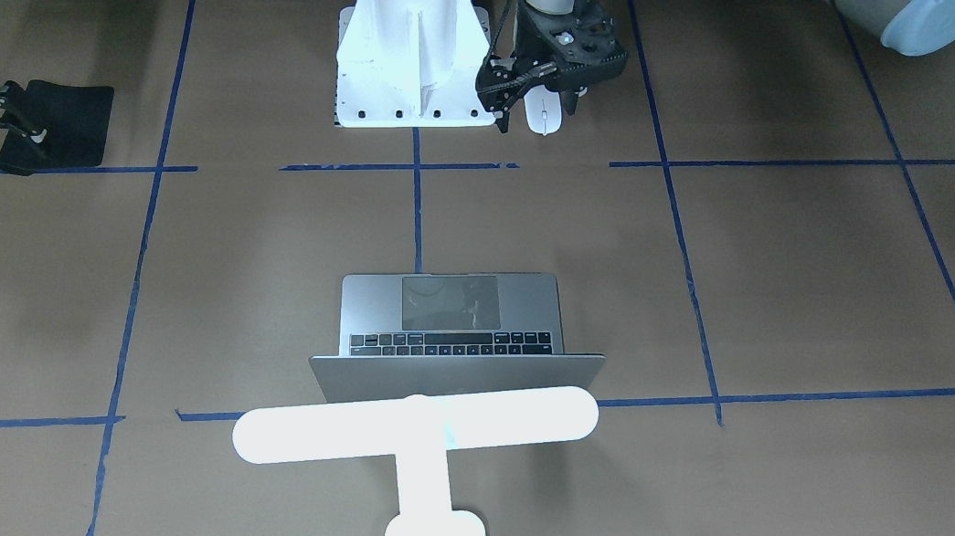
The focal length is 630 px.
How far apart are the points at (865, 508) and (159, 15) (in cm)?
134.2
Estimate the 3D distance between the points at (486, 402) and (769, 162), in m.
0.802
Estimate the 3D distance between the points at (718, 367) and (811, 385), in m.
0.131
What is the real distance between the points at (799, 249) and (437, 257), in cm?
55.5
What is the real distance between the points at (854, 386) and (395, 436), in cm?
72.9
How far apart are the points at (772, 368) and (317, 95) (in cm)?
82.6
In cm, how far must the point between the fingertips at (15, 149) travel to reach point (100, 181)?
16.2
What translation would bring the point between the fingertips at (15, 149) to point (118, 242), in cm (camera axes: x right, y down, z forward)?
6.4, 10.1, 12.0
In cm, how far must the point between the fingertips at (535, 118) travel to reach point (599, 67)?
17.2
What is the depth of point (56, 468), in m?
0.783
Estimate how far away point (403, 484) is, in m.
0.446
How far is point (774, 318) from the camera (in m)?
0.916
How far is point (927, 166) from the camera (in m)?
1.051
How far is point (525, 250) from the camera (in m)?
0.941
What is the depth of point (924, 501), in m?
0.814
